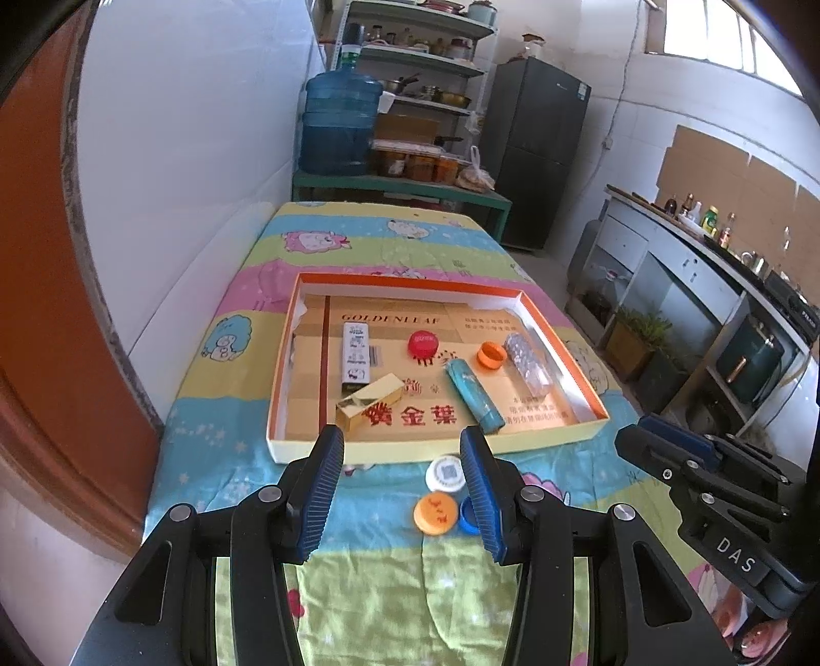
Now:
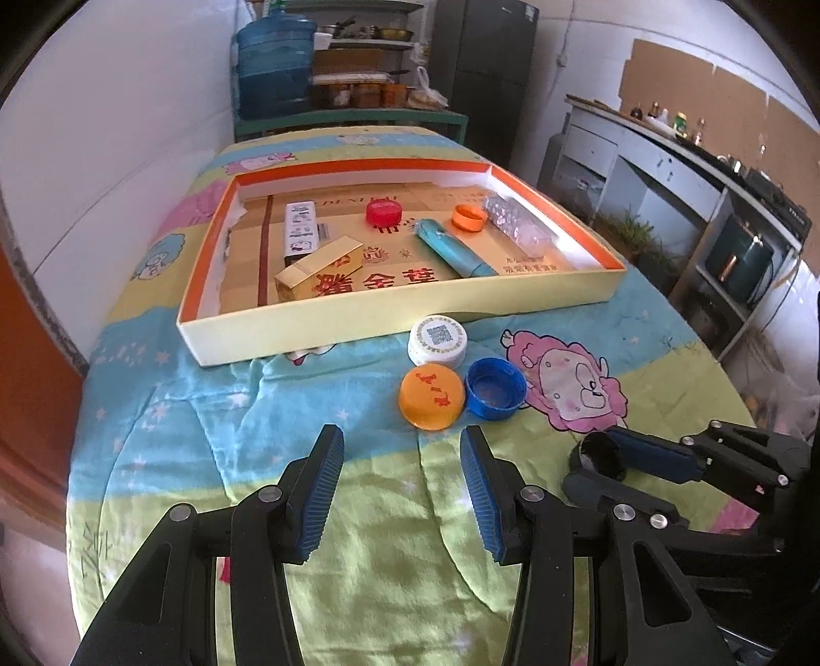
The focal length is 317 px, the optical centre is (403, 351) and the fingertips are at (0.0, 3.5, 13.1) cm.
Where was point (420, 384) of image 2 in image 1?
[430, 506]
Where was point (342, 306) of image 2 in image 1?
[384, 444]
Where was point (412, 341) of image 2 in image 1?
[429, 473]
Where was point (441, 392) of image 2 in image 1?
[442, 513]
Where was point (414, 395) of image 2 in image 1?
[425, 513]
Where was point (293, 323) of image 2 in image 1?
[348, 450]
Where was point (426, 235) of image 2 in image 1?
[454, 376]
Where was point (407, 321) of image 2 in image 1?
[428, 457]
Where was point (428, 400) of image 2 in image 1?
[433, 518]
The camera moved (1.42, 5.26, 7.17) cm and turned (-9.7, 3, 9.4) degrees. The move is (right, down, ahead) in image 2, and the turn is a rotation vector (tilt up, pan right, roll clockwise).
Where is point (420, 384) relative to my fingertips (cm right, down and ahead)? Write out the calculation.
In image 1: (430, 506)
Lens distortion: too large to triangulate
Depth by eye ~ 14.0 cm
Right of the camera = (x - centre x) * depth / focal length = (420 - 403) * 14.0 / 317 = 0.8 cm
Down from the camera = (y - centre y) * depth / focal length = (384 - 351) * 14.0 / 317 = 1.5 cm
From the fingertips = (right, down, depth) - fingertips = (0.8, 1.5, 14.0) - (0.0, 3.5, 13.1) = (0.8, -2.0, 0.9) cm
Between the fingers? maybe
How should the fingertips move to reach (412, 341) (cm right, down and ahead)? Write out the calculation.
In image 1: (429, 473)
Lens distortion: too large to triangulate
Depth by eye ~ 15.7 cm
Right of the camera = (x - centre x) * depth / focal length = (412 - 403) * 15.7 / 317 = 0.4 cm
Down from the camera = (y - centre y) * depth / focal length = (341 - 351) * 15.7 / 317 = -0.5 cm
From the fingertips = (right, down, depth) - fingertips = (0.4, -0.5, 15.7) - (0.0, 3.5, 13.1) = (0.4, -4.0, 2.6) cm
Between the fingers? no
